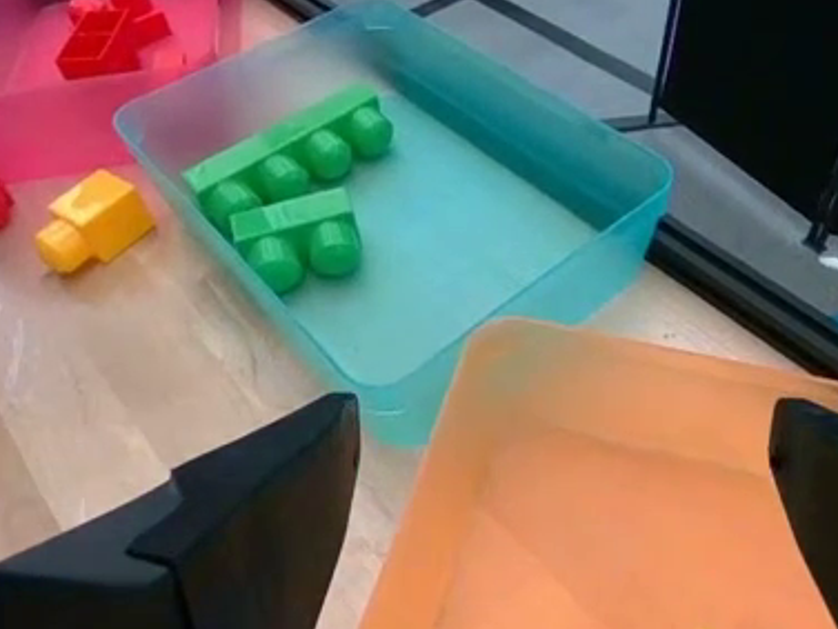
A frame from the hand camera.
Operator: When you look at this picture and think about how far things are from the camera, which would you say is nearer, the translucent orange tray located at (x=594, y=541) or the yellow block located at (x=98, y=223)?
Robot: The translucent orange tray.
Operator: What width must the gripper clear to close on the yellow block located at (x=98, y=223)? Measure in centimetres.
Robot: 4.2 centimetres.
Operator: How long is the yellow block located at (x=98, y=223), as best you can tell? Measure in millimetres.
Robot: 60 millimetres.
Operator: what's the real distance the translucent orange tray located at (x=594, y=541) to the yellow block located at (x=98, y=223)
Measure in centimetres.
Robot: 31.3 centimetres.
